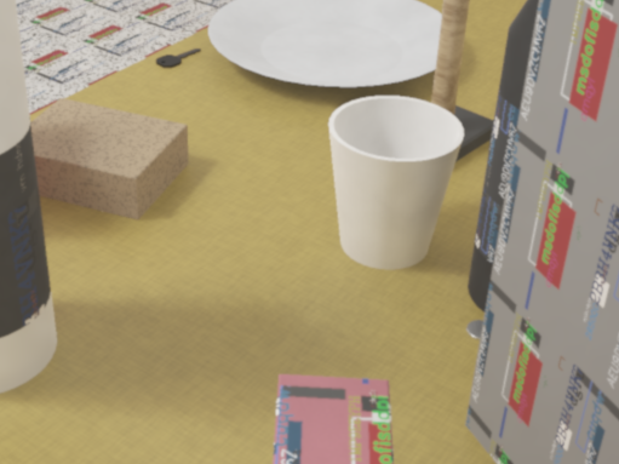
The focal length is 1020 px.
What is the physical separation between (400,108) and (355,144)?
0.040 metres

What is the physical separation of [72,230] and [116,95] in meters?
0.214

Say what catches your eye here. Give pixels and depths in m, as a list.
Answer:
- key (175, 59): 0.964 m
- box (105, 156): 0.747 m
- cup (388, 188): 0.661 m
- plate (328, 34): 1.023 m

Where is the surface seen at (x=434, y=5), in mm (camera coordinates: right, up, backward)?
(135, 246, -1107)

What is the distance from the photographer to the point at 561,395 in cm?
49.5

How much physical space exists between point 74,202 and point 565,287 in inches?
16.18

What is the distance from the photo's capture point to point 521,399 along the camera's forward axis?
529 mm

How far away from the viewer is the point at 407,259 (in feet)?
2.322

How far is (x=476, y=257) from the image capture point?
67.0 cm

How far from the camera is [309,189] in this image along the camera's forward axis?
790 mm

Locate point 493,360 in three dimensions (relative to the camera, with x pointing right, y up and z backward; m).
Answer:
(0.097, -0.068, -0.546)

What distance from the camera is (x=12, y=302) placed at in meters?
0.567

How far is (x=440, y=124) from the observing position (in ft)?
2.317

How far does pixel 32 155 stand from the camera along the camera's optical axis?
54.9 centimetres
